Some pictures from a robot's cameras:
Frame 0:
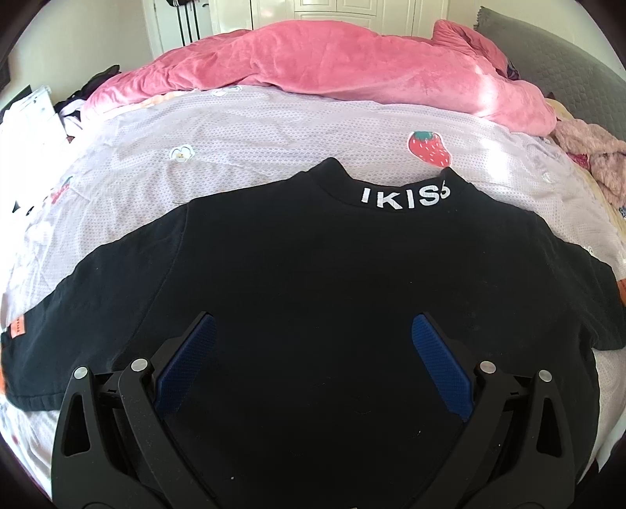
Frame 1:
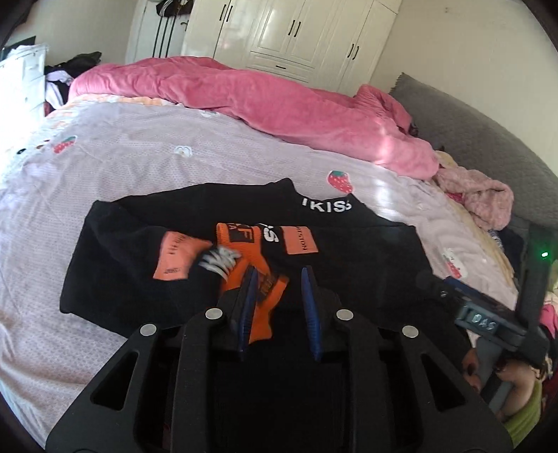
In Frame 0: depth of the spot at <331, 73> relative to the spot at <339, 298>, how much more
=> That's about 16.8 cm.
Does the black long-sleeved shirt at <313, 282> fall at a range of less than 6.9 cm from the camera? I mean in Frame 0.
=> no
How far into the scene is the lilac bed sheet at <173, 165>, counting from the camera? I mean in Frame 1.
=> 30.5 cm.
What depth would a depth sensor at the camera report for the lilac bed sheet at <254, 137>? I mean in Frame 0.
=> About 26.6 cm.
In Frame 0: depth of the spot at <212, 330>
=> 10.5 cm, roughly.
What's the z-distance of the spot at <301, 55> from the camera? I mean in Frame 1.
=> It's 197.4 cm away.
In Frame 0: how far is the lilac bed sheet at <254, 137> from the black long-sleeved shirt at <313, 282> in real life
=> The distance is about 20.5 cm.
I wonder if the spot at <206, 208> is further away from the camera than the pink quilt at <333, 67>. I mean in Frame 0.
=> no
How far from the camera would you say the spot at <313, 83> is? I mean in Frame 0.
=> Close to 33.0 cm.
